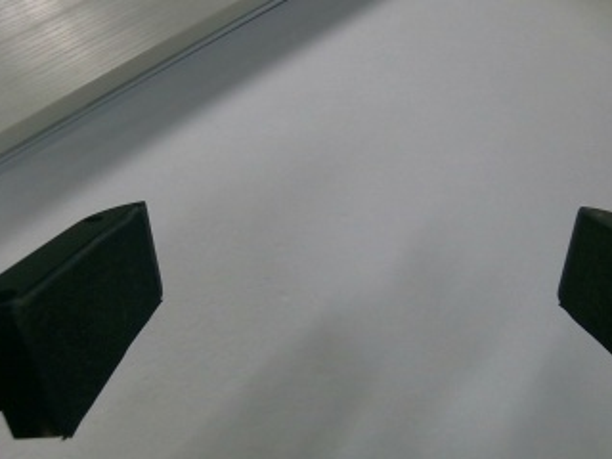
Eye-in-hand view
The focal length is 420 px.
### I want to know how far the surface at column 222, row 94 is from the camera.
220 mm

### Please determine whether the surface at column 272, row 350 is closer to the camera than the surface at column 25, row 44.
Yes

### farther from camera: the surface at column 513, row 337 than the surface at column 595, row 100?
No

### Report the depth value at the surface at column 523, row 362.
140 mm

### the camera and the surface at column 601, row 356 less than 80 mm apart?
No

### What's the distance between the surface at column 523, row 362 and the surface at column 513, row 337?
9 mm

